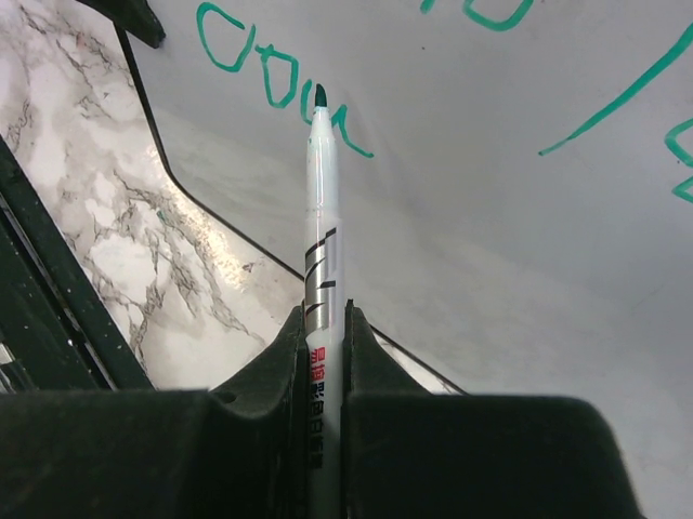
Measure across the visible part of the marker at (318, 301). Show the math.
Actual span ≈ 1.0 cm
Opposite edges: (304, 301), (344, 301)
Span in the image = 344 − 304 = 40 px
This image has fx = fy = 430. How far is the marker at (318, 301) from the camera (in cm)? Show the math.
Depth = focal length × actual span ÷ span in the image = 430 × 1.0 ÷ 40 = 10.8 cm
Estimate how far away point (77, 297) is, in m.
0.322
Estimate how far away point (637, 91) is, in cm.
9.8
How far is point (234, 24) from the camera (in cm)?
15.6
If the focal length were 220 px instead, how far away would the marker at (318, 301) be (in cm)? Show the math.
Depth = focal length × actual span ÷ span in the image = 220 × 1.0 ÷ 40 = 5.5 cm
